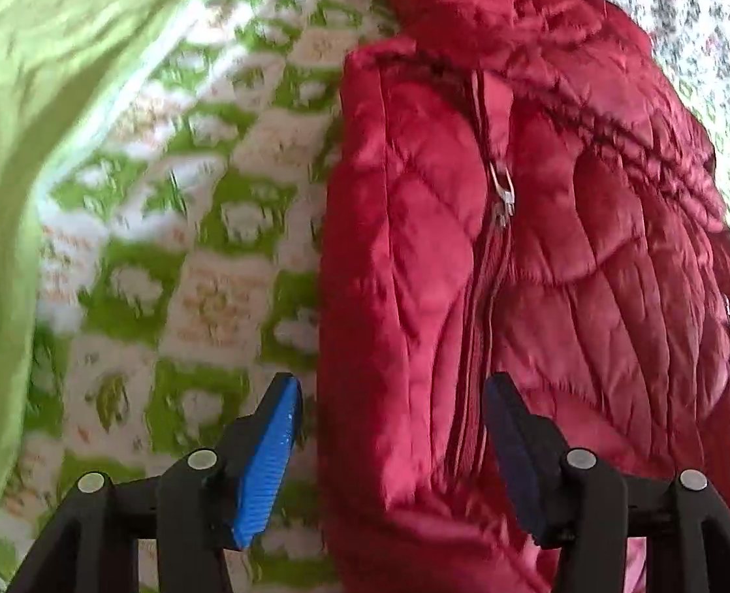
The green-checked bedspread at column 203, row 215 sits 177 mm from the camera.
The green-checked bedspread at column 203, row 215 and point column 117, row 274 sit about 49 mm from each other.
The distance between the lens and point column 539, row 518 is 64 mm.
